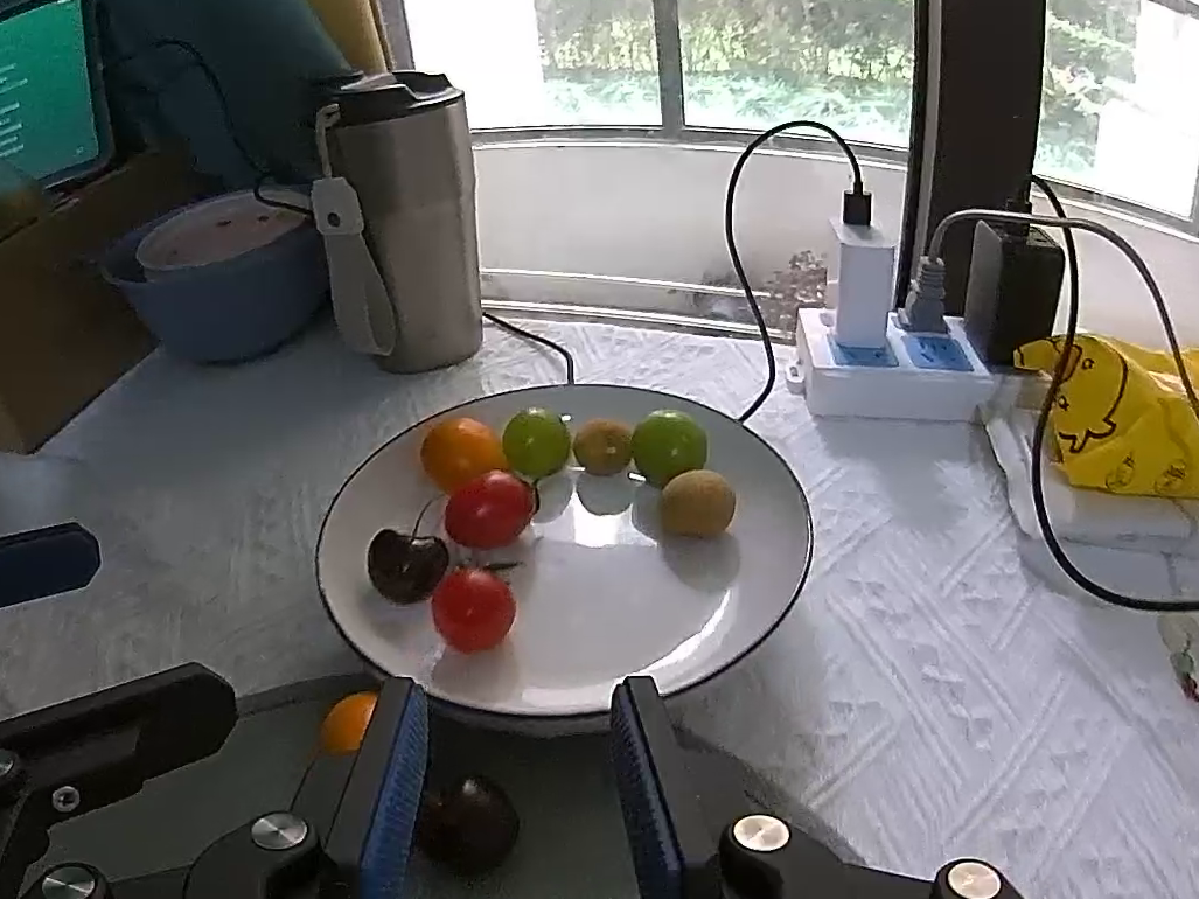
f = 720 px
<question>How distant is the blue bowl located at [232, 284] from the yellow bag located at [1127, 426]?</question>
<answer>Straight line: 44.9 cm.</answer>
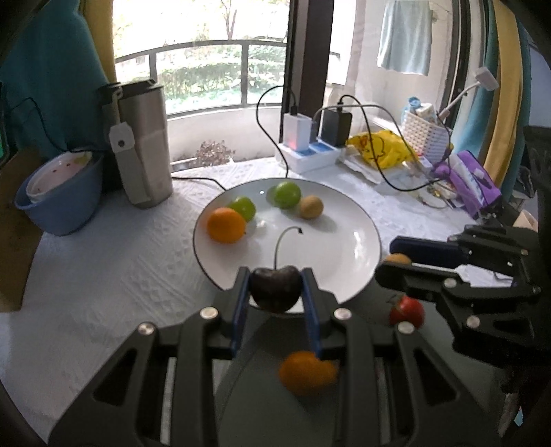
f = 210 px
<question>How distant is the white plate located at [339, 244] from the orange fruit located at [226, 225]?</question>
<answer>Straight line: 11.6 cm.</answer>
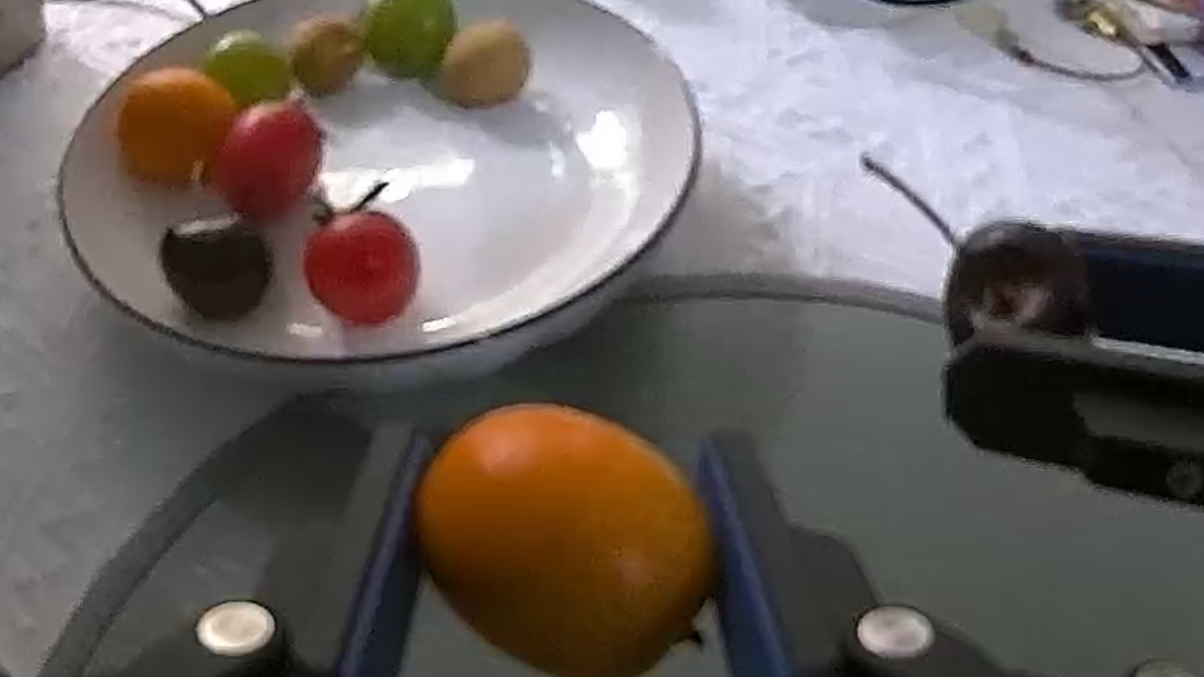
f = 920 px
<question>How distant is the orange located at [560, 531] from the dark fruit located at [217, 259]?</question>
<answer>Straight line: 14.1 cm.</answer>
